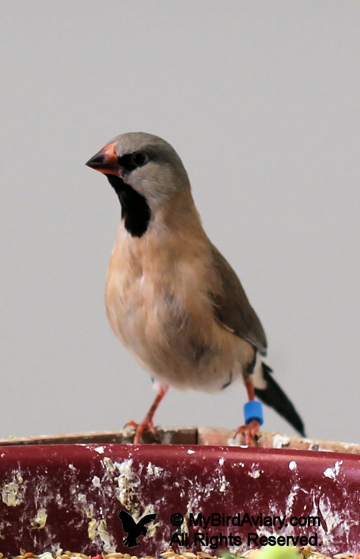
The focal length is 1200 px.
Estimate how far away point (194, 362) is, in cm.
30.4
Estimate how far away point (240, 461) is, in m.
0.236
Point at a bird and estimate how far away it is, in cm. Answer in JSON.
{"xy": [179, 286], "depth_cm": 29.8}
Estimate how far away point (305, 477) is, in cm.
23.4
